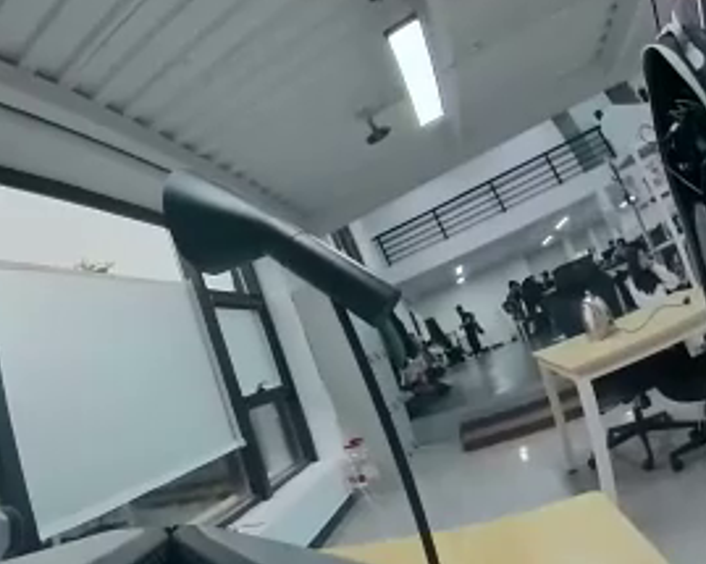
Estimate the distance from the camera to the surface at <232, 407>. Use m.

2.47 m

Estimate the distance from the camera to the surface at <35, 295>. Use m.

1.40 m

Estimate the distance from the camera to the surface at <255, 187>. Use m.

3.58 m

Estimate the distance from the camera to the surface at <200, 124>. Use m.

2.48 m

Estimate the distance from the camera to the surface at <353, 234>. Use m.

6.88 m

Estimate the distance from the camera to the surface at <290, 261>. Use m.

0.43 m

